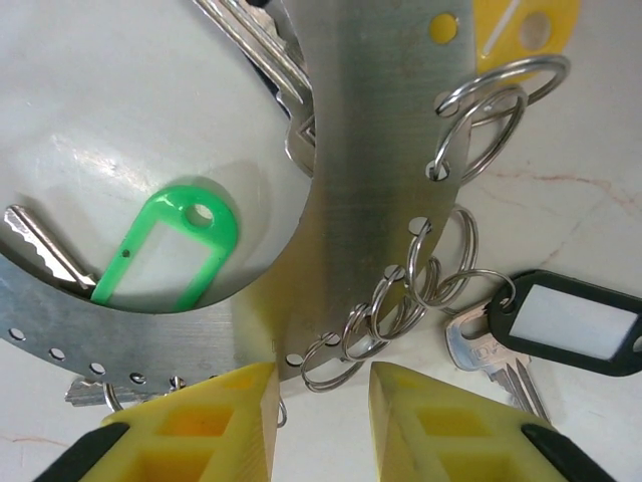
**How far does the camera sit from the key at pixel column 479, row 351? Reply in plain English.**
The key at pixel column 479, row 351 appears at a camera distance of 4.1 inches.

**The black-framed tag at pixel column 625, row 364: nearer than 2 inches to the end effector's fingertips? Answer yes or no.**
no

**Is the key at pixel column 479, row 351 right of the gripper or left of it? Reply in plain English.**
Relative to the gripper, the key at pixel column 479, row 351 is on the right.

